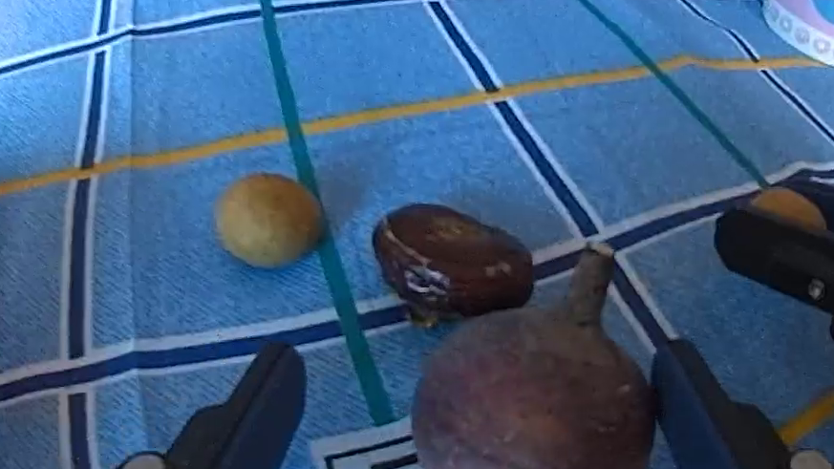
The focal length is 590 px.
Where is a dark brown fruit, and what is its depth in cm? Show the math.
Location: (455, 259)
Endpoints: (377, 262), (533, 262)
Size in the image = 533 - 377 = 156 px
Real size ≈ 3.8 cm
Depth = focal length * real size / size in the image = 590 * 3.8 / 156 = 14.4 cm
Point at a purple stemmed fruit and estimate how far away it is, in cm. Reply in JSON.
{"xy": [536, 431], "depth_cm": 9.1}
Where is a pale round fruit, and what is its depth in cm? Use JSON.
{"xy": [268, 221], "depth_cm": 14.7}
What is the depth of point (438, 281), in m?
0.13
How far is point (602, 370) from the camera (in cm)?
9.8
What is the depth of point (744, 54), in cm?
27.9
